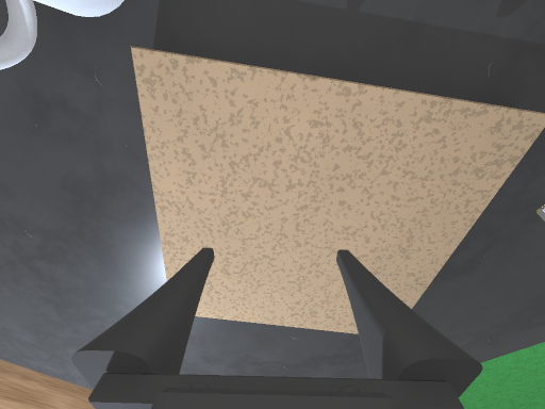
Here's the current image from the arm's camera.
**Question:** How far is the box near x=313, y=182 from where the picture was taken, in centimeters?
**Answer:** 15.0

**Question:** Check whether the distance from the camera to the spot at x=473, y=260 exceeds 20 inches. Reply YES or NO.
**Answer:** NO

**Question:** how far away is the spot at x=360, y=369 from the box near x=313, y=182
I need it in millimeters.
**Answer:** 335

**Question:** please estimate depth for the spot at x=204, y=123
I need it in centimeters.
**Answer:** 13.3

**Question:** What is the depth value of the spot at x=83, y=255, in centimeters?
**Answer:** 22.3

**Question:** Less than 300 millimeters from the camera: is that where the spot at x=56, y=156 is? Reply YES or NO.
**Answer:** YES

